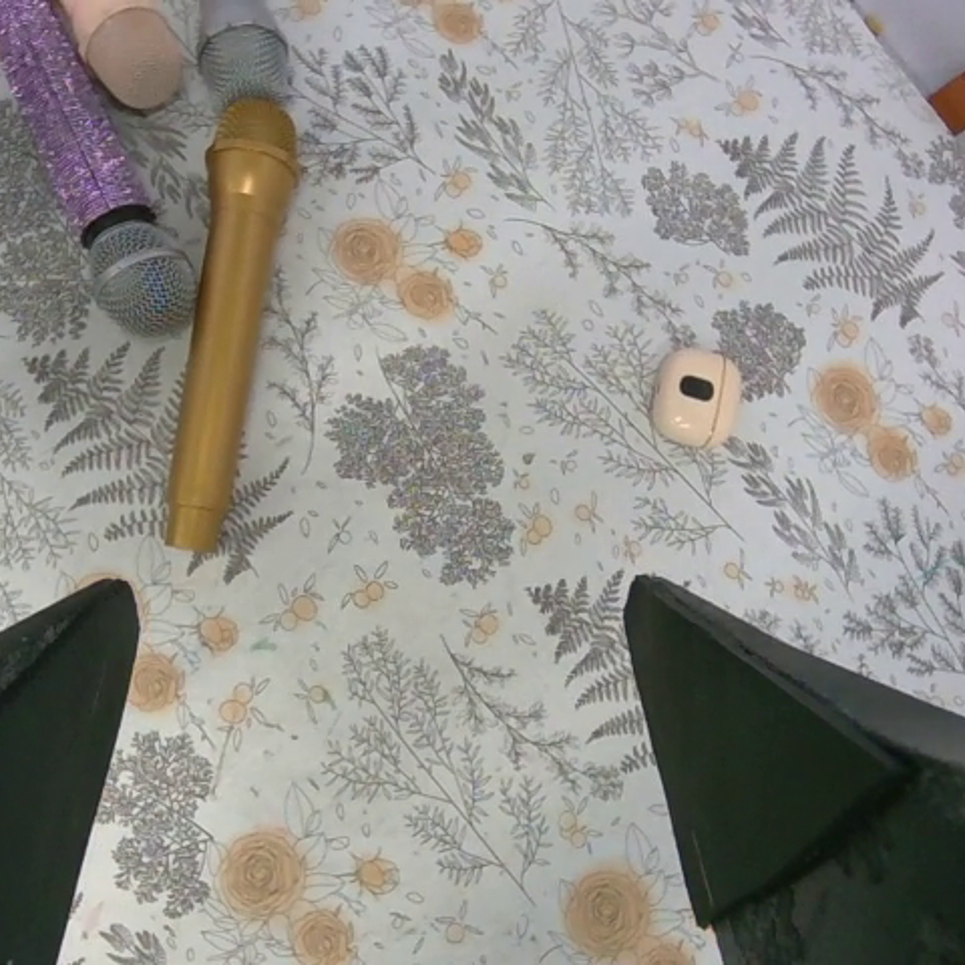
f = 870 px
Q: Which half of a mirrored copy of this photo contains the cream-pink pod at (129, 49), left or right?
A: right
Q: Would you need to add to the cream-pink pod at (129, 49)'s x-coordinate to reach the centre's x?
A: yes
